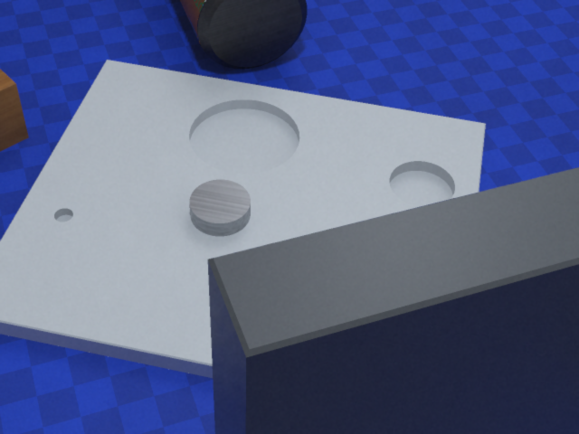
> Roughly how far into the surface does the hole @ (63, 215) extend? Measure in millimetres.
4 mm.
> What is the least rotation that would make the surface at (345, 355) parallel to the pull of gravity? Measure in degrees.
0 deg.
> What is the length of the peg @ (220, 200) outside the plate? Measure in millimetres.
7 mm.
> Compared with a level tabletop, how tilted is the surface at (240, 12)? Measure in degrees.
90 deg.
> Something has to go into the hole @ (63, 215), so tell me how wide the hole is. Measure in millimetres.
7 mm.
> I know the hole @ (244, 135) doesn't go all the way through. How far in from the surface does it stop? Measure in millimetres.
5 mm.
